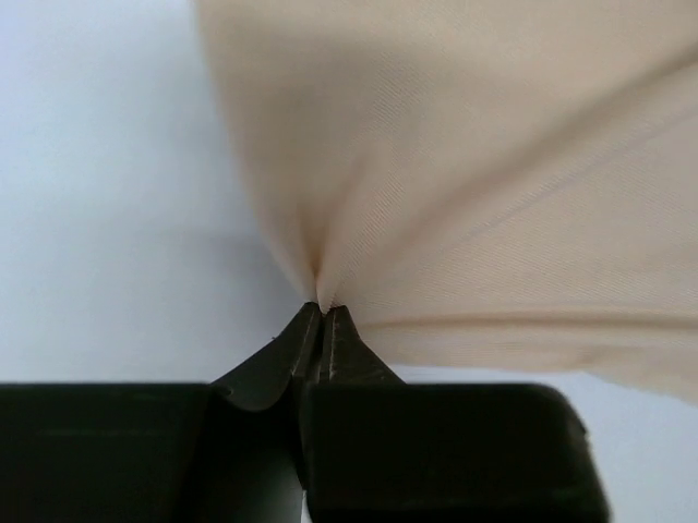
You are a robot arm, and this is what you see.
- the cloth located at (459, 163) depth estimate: 14.5cm
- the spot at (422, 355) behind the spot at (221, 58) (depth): 4.7cm
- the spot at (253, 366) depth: 8.9cm
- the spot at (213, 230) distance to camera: 17.2cm
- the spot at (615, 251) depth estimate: 15.9cm
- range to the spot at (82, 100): 14.7cm
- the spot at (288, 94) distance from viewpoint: 14.0cm
